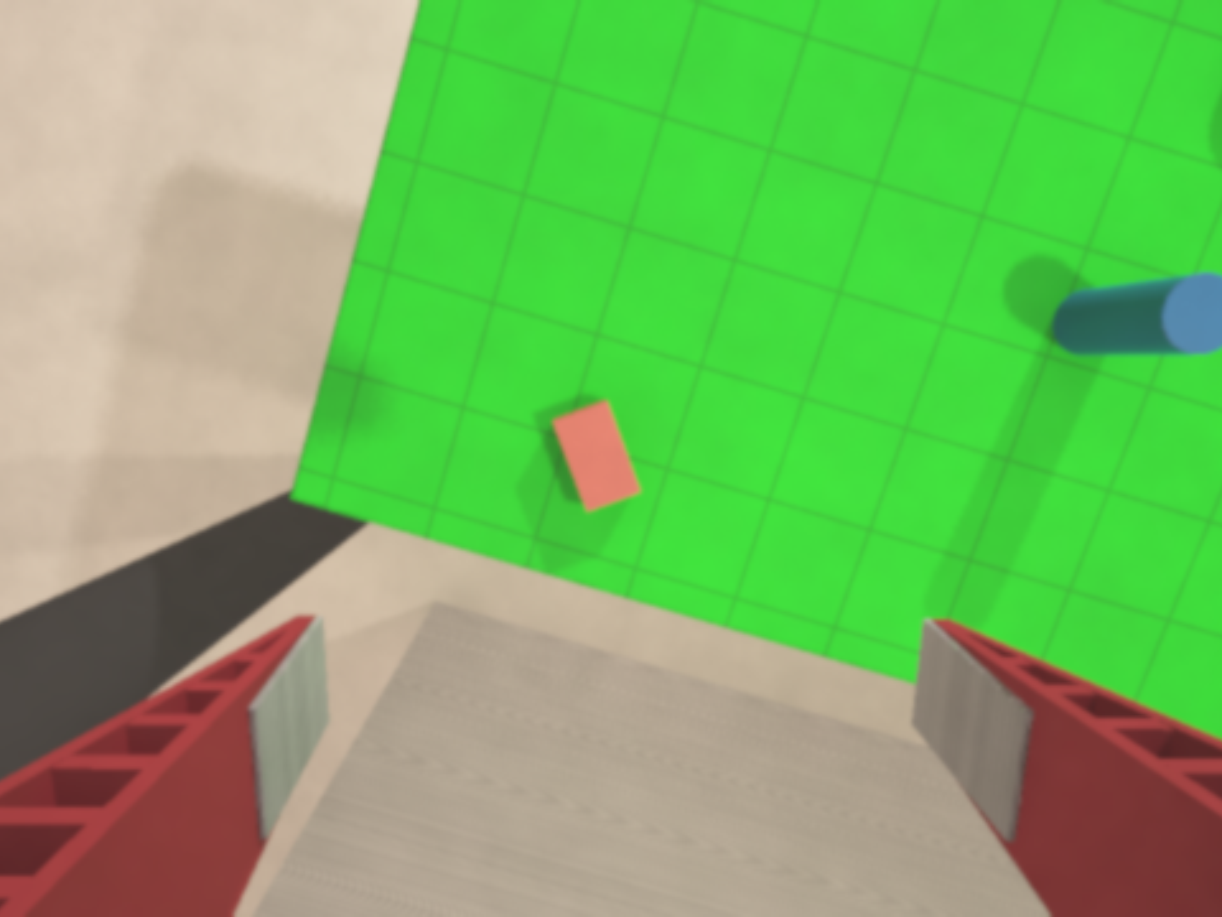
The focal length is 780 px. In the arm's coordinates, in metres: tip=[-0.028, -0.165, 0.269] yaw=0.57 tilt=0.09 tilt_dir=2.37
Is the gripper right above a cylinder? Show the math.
Cylinder: at (1151, 317)
Going straight down, the gripper lands at: (593, 483)
Error right in the image ≈ 0.178 m
Error up in the image ≈ 0.061 m
Image right, in the arm's axes = (cos(yaw), sin(yaw)) = (cos(0.57), sin(0.57)) = (0.842, 0.540)
Image up, in the arm's axes = (-sin(yaw), cos(yaw)) = (-0.540, 0.842)
Move = error right · image right + error up · image up = 0.178 · (0.842, 0.540) + 0.061 · (-0.540, 0.842) = (0.117, 0.147) m
Target = tip + move = (-0.028, -0.165) + (0.117, 0.147) = (0.089, -0.018) m
Distance to move = √(0.117² + 0.147²) = 0.188 m
Lined up (within 0.02 m)? 0.188 ≥ 0.02, so no
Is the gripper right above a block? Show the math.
Block: at (596, 454)
Going straight down, the gripper lands at: (593, 483)
Error right in the image ≈ 0.001 m
Error up in the image ≈ 0.011 m
Image right, in the arm's axes = (cos(yaw), sin(yaw)) = (cos(0.57), sin(0.57)) = (0.842, 0.540)
Image up, in the arm's axes = (-sin(yaw), cos(yaw)) = (-0.540, 0.842)
Move = error right · image right + error up · image up = 0.001 · (0.842, 0.540) + 0.011 · (-0.540, 0.842) = (-0.005, 0.010) m
Target = tip + move = (-0.028, -0.165) + (-0.005, 0.010) = (-0.033, -0.155) m
Distance to move = √((-0.005)² + 0.010²) = 0.011 m
Lined up (within 0.02 m)? 0.011 < 0.02, so yes
